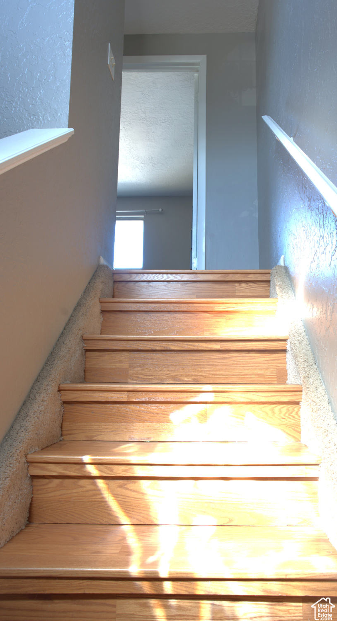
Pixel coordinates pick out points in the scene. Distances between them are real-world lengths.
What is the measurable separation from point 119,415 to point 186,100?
13.6 feet

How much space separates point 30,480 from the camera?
1.08 meters

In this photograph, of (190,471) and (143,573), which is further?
(190,471)

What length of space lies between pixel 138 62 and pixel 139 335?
2743 millimetres

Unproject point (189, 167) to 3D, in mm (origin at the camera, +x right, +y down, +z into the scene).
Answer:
(310, -2100, 6095)

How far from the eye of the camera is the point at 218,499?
1056 millimetres

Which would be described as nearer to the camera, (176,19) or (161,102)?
(176,19)

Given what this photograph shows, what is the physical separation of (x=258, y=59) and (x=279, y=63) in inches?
45.2

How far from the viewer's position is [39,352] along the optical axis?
1290mm

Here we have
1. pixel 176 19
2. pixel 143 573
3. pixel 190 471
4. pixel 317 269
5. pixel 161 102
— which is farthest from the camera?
pixel 161 102

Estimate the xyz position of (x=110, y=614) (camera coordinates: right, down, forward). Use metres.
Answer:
(-0.12, 0.62, 0.85)

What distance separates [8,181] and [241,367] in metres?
0.97

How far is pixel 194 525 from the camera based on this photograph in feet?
3.39

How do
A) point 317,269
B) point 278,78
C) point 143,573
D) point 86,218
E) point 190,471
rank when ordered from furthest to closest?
point 278,78
point 86,218
point 317,269
point 190,471
point 143,573

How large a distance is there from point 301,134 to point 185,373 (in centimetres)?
101

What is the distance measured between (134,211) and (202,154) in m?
3.82

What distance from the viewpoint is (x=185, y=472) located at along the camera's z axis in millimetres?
1052

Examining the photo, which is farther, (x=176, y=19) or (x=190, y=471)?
(x=176, y=19)

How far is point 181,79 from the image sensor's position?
4.13 metres

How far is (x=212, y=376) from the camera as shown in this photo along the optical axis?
1.51 m

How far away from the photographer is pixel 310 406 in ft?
3.91

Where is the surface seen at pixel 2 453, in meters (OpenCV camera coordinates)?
(-0.41, 0.35, 1.02)

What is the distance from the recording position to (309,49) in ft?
4.89
